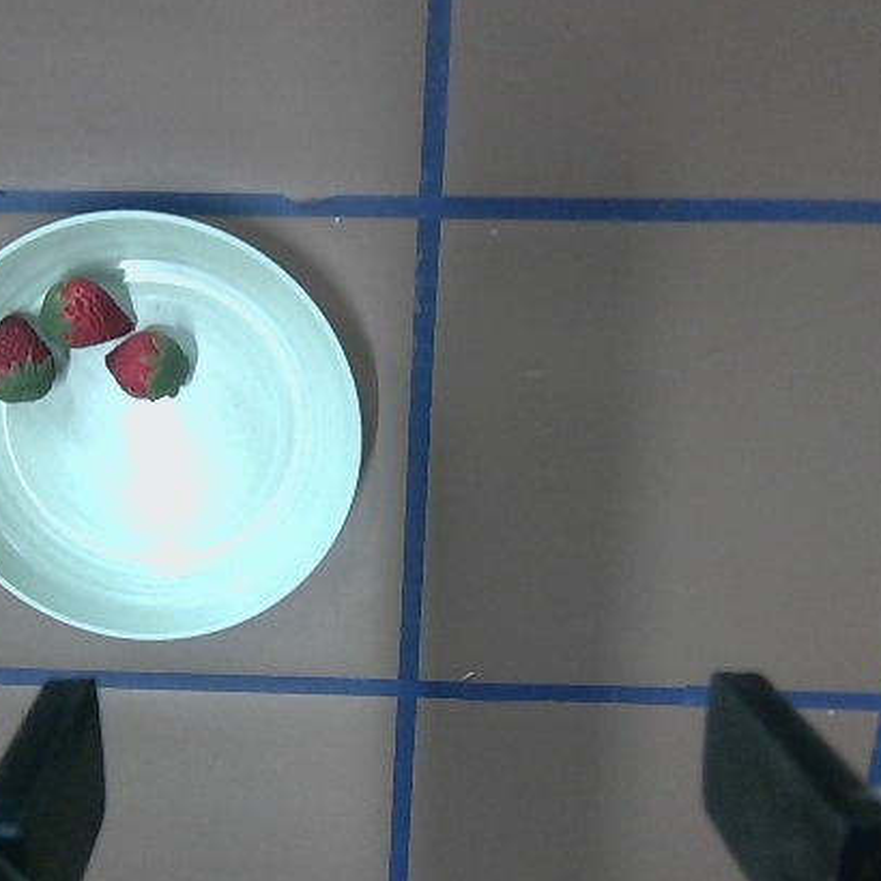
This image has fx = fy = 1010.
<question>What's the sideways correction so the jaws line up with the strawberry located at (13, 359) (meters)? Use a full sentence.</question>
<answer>The horizontal offset in the image from the tool tip to the strawberry located at (13, 359) is 0.152 meters left.</answer>
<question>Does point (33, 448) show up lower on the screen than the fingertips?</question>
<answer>No.</answer>
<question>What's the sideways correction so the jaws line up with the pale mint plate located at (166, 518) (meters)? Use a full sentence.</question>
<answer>The horizontal offset in the image from the tool tip to the pale mint plate located at (166, 518) is 0.095 meters left.</answer>
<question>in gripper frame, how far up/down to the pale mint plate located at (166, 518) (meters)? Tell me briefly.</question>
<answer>You'd move 0.057 meters down.</answer>
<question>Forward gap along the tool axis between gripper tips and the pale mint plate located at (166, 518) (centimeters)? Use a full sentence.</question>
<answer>Counting only the direction the gripper points, the pale mint plate located at (166, 518) is ahead of the jaw tips by 30.7 centimeters.</answer>
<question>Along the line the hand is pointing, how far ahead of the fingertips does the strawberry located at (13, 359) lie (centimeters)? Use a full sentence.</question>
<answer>Only counting the approach direction, the strawberry located at (13, 359) is forward of the fingertip plane by 27.6 centimeters.</answer>
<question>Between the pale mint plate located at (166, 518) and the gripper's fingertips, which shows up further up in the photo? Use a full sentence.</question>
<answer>The pale mint plate located at (166, 518) is further up in the photo.</answer>
